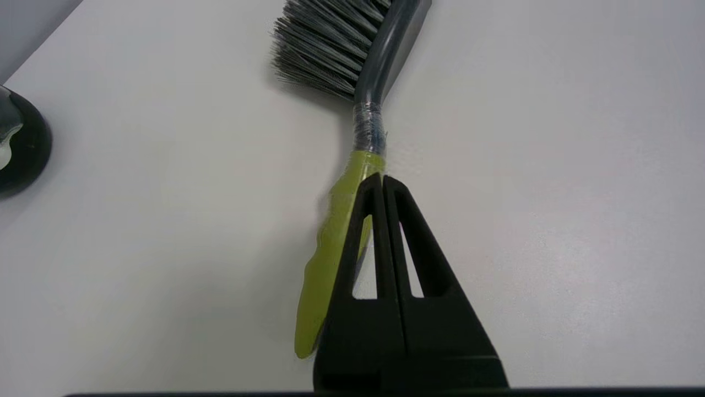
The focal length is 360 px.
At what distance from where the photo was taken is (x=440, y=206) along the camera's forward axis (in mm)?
218

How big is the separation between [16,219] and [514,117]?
354 mm

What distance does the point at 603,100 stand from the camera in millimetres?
222

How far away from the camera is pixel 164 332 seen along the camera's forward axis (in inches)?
8.71

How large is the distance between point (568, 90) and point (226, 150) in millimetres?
231

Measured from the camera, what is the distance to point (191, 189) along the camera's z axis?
0.243m

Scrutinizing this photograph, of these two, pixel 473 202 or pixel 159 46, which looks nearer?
pixel 473 202

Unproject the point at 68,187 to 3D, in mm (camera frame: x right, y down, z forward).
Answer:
(-211, -12, 256)

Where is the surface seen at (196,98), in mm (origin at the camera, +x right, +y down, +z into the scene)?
(-120, -78, 262)

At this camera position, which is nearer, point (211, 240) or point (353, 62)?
point (353, 62)

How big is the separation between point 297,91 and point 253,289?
13.8cm

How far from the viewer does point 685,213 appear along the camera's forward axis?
0.648ft

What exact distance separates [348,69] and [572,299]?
0.584ft

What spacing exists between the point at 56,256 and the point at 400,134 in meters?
0.250

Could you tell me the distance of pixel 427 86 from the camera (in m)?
0.241

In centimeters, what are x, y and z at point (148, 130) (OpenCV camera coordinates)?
(-15.4, -5.4, 26.0)

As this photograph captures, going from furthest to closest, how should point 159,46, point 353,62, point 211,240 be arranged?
point 159,46 → point 211,240 → point 353,62

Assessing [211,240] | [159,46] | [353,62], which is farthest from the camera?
[159,46]

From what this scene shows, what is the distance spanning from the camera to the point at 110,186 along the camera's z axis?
252 mm

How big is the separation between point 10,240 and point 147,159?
0.111 meters

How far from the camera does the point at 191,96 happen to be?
0.263 meters

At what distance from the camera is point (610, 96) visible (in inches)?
8.72

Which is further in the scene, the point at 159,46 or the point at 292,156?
the point at 159,46
